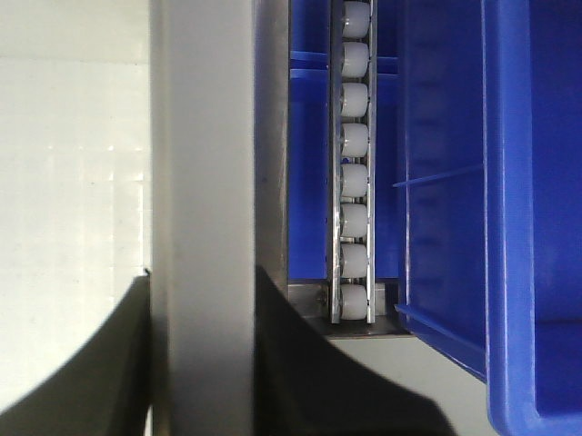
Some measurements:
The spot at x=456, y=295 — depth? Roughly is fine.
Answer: It's about 29 centimeters away.
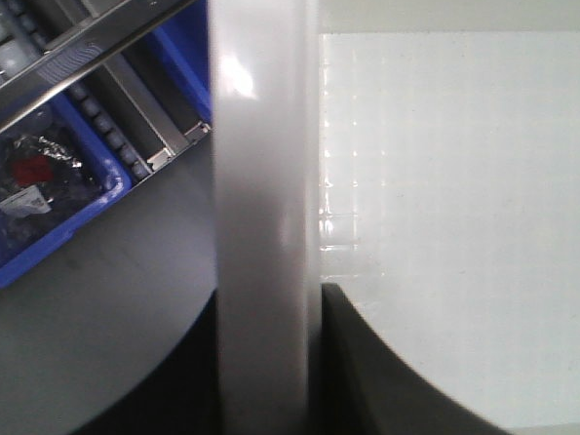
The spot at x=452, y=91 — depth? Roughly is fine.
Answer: It's about 29 centimeters away.
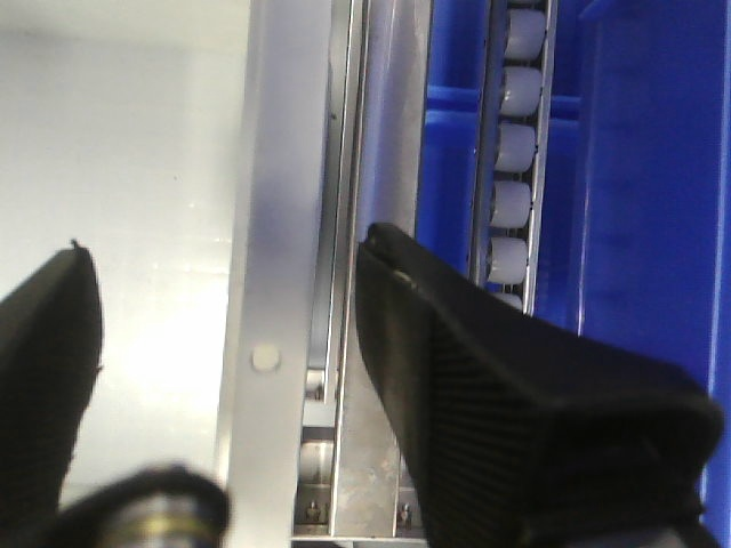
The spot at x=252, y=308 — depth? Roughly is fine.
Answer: It's about 19 centimeters away.
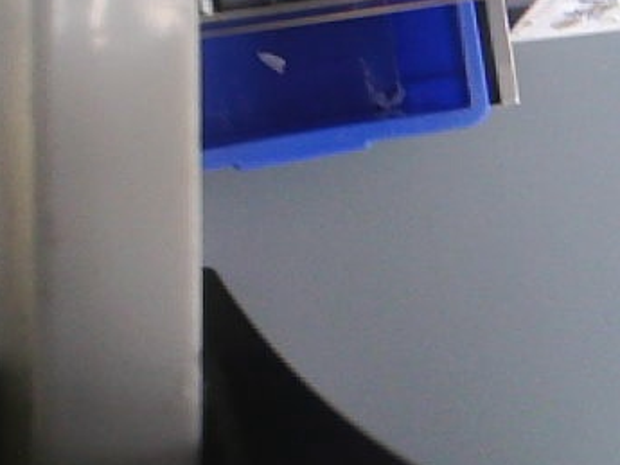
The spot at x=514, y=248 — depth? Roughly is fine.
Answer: It's about 112 centimeters away.
